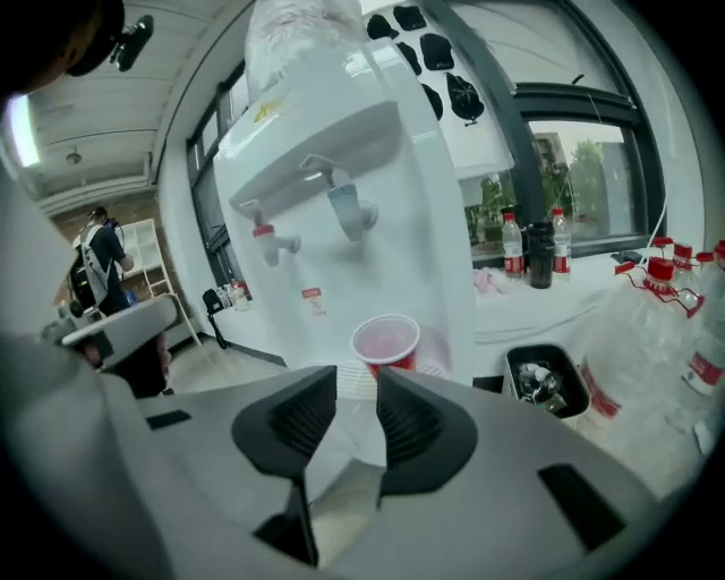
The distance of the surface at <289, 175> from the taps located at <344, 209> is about 0.111 meters.
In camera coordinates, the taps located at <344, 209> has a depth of 0.133 meters.
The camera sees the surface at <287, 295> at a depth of 0.255 meters.
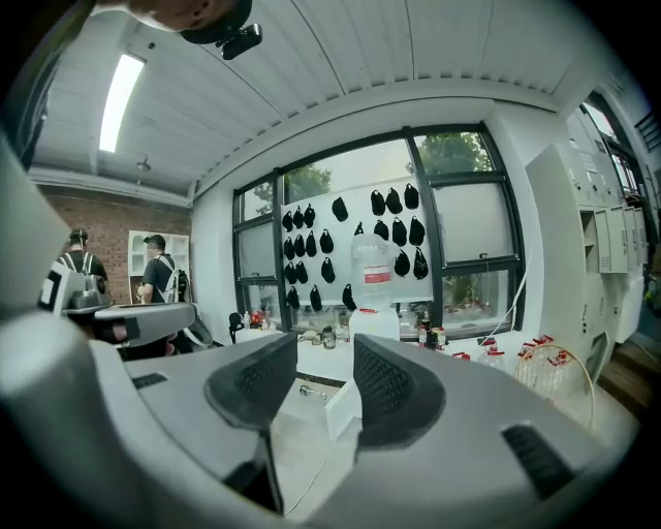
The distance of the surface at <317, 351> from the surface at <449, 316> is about 1.327 meters.
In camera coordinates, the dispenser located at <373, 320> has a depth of 0.863 meters.
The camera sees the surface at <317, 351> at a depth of 1.385 meters.
